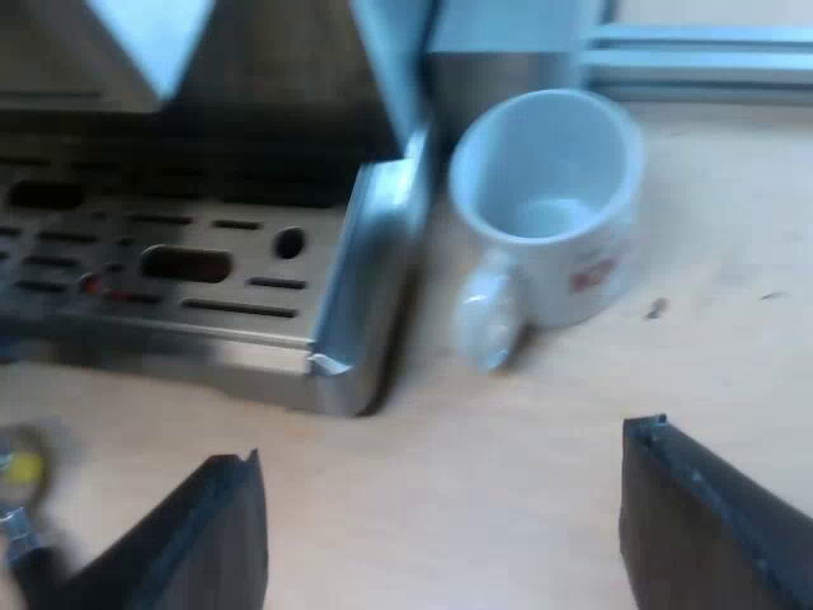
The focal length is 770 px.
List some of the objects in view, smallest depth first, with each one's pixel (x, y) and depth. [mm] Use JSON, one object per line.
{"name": "white mug", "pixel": [548, 181], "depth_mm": 412}
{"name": "silver espresso machine", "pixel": [231, 196], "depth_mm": 432}

